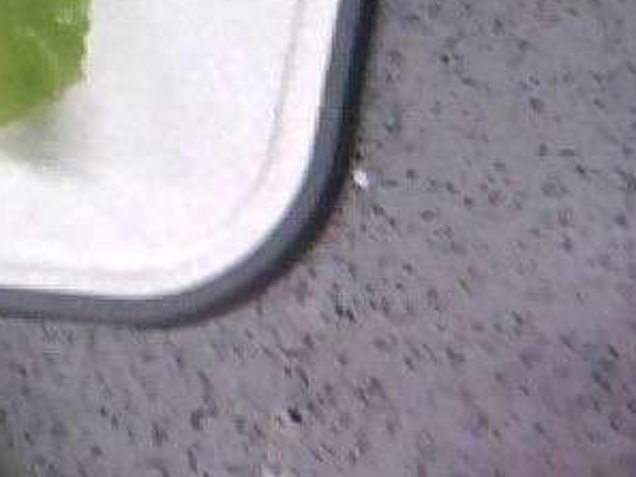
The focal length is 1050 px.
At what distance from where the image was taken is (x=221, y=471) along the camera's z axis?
0.229 meters

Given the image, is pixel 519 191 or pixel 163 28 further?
pixel 163 28

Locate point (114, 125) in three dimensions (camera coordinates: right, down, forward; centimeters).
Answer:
(-4.8, -2.7, 26.3)

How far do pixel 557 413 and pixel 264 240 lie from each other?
7.5 centimetres

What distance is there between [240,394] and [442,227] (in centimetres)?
5.8

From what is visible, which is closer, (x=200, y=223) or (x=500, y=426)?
(x=500, y=426)

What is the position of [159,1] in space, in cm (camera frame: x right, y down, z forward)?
(-3.9, -5.9, 27.3)

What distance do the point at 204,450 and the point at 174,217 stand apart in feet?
0.177

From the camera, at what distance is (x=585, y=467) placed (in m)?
0.206

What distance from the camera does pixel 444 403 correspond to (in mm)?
219

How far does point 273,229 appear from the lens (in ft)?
0.782

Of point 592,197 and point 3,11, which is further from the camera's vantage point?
point 3,11

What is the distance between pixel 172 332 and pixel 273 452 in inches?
1.51

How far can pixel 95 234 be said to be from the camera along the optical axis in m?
0.253

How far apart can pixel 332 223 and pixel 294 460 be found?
0.180 ft

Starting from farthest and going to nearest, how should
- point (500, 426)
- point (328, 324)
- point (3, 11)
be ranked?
1. point (3, 11)
2. point (328, 324)
3. point (500, 426)

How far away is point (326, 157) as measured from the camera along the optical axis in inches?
9.56

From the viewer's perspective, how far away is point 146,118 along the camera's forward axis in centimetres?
26.1

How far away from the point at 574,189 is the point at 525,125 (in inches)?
0.79

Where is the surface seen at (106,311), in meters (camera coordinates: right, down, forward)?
(-0.047, 0.016, 0.244)

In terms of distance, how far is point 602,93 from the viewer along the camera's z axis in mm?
235

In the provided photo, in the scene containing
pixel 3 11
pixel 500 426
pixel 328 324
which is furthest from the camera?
pixel 3 11

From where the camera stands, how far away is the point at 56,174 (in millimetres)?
263
